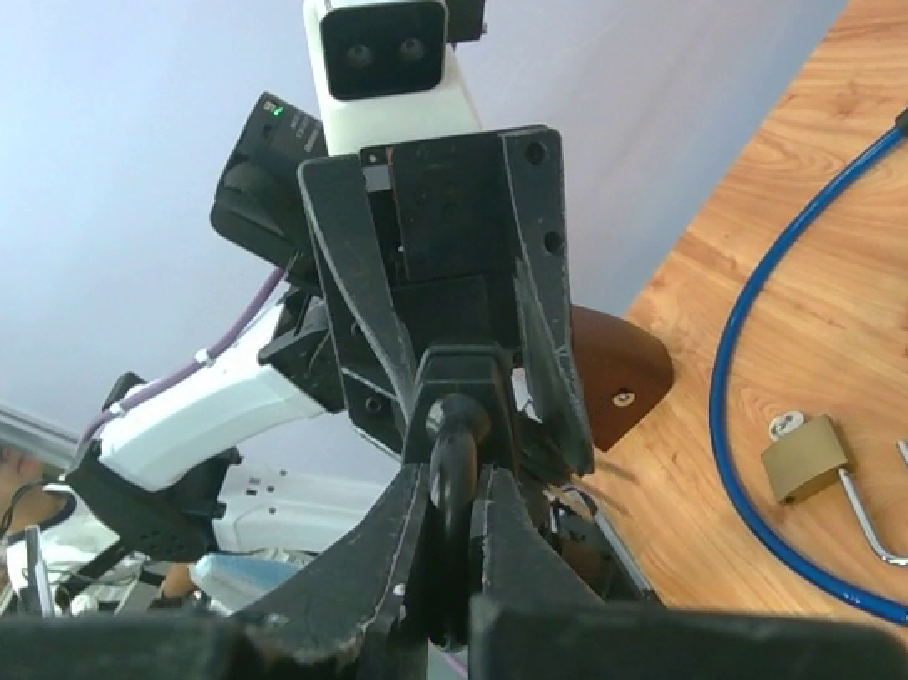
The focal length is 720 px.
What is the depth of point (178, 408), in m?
0.455
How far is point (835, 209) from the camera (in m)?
0.603
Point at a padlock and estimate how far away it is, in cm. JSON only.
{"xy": [803, 458], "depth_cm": 49.6}
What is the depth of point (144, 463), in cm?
48.5
